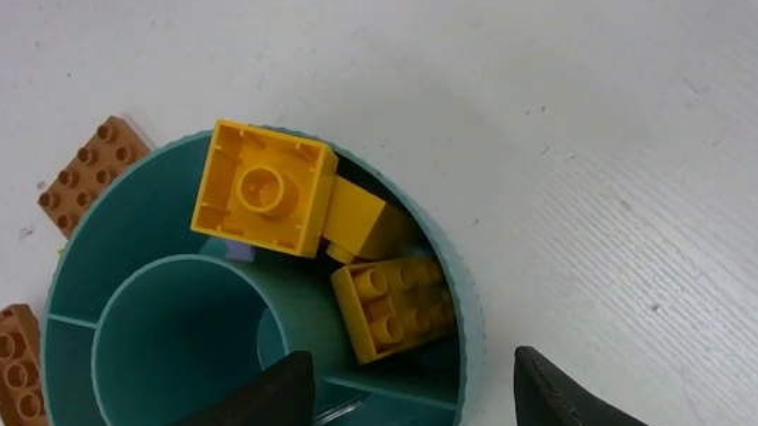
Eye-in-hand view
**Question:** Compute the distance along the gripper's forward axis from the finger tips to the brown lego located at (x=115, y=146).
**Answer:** 16.1 cm.

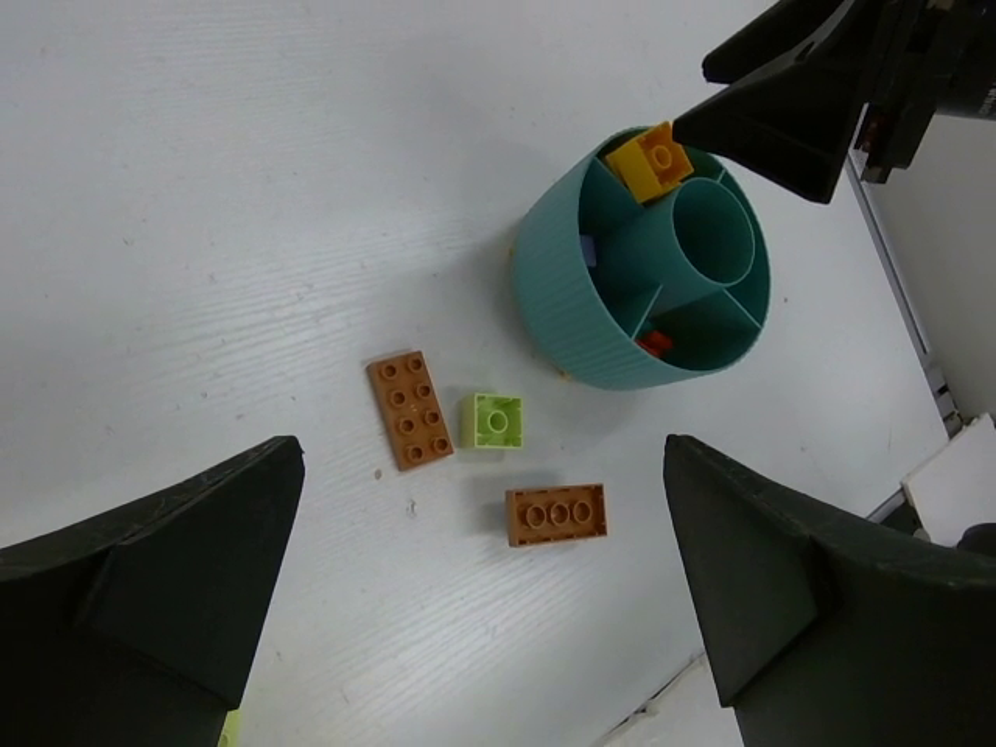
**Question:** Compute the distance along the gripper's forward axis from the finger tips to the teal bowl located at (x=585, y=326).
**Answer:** 15.2 cm.

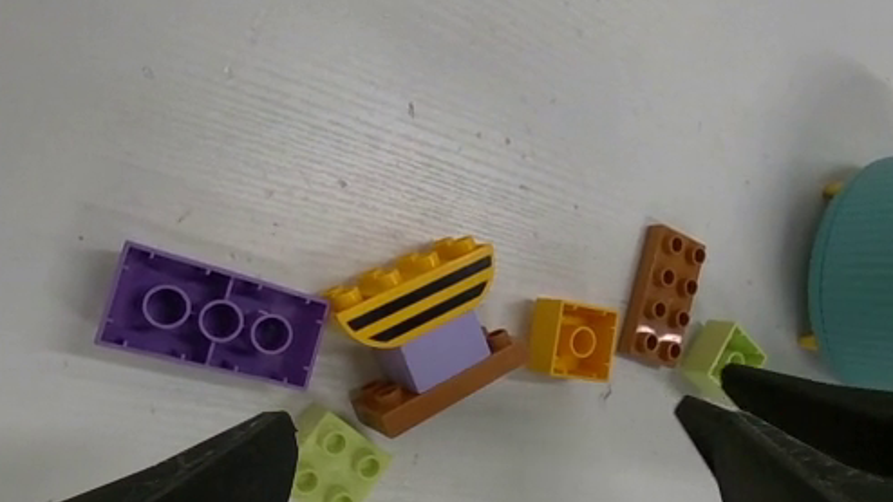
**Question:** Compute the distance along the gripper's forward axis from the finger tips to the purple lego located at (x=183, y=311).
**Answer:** 6.4 cm.

